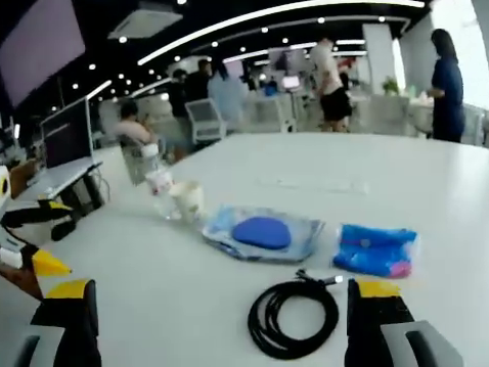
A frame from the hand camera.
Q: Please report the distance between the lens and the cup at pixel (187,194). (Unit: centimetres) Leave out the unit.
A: 42.5
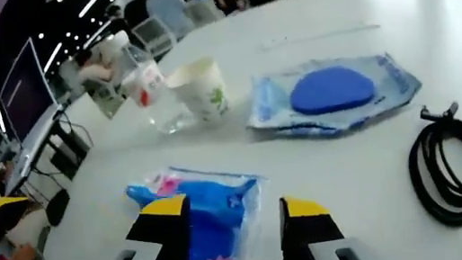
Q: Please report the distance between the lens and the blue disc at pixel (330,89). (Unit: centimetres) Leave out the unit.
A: 20.7
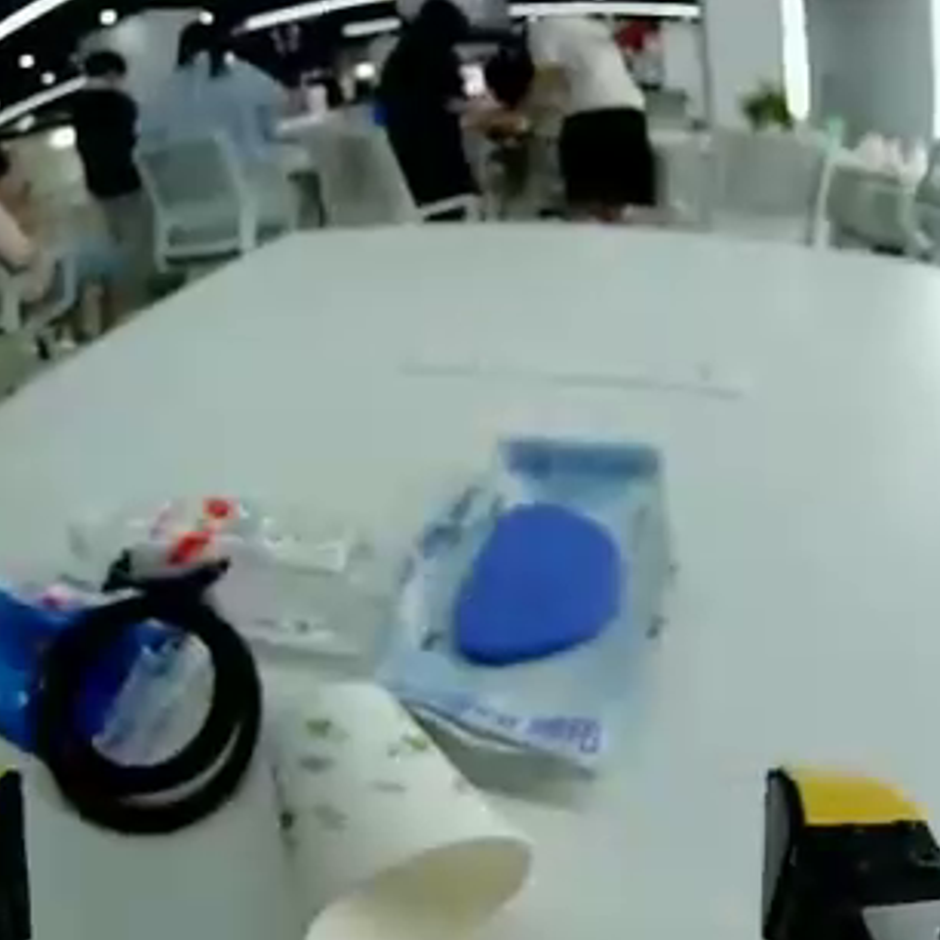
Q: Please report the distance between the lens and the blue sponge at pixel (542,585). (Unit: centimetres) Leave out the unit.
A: 29.7
